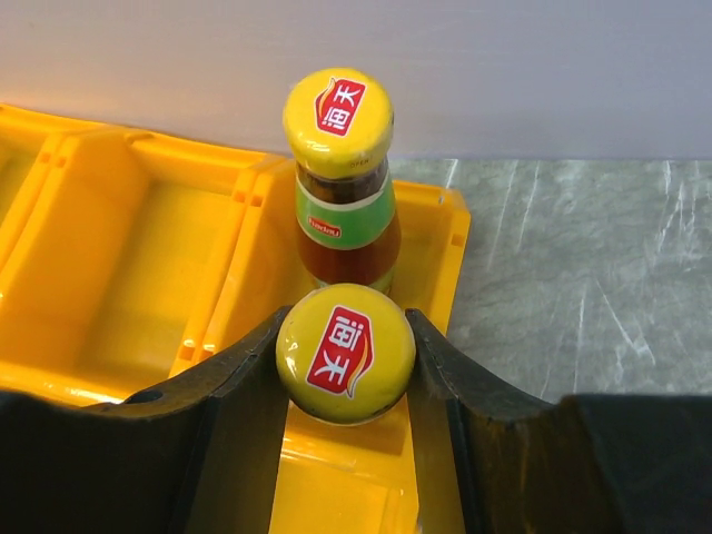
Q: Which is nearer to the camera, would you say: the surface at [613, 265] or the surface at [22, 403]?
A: surface at [22, 403]
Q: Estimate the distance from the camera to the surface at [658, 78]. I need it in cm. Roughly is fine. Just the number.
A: 25
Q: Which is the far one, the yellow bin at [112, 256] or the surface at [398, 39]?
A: yellow bin at [112, 256]
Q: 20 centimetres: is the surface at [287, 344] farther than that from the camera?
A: No.
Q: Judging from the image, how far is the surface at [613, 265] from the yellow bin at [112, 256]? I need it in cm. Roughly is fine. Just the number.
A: 36
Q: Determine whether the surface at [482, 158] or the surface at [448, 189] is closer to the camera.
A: surface at [448, 189]
